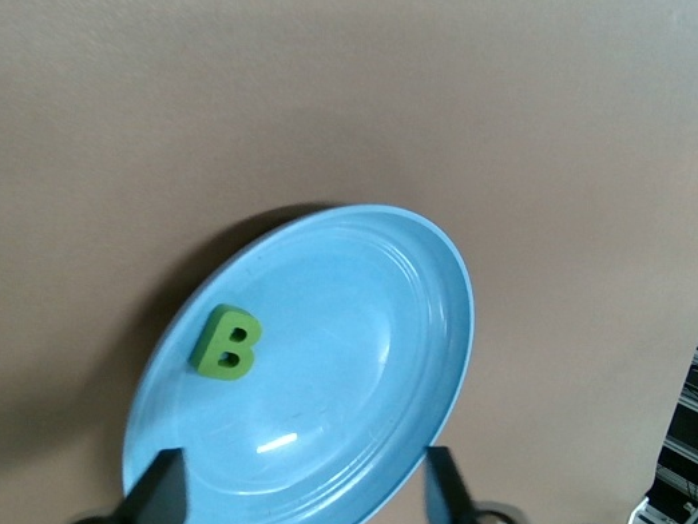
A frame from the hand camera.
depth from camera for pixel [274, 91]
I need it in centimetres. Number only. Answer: 20.3
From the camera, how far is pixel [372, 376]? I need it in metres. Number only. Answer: 0.291
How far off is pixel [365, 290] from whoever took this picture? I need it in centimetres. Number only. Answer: 26.5
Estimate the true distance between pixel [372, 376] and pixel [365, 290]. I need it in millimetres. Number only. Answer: 57
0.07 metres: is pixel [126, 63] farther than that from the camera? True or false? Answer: true
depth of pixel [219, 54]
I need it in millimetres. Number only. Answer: 186
